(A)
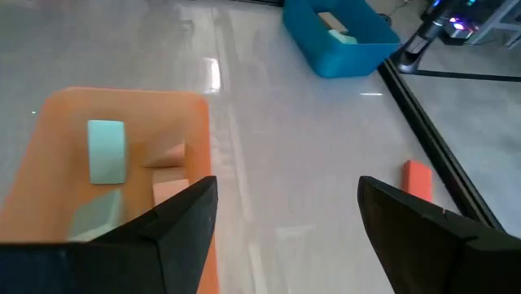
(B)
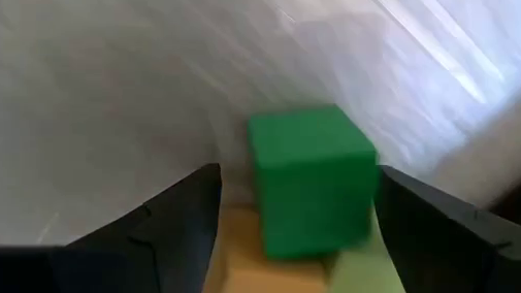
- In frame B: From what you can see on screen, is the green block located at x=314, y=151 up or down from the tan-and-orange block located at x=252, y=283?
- Up
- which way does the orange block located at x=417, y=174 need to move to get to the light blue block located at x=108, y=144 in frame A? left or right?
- Left
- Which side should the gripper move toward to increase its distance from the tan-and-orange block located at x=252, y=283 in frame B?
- Right
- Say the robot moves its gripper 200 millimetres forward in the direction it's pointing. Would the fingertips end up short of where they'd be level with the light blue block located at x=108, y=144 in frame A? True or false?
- False
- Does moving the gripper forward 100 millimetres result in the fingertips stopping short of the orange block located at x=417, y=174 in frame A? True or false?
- True
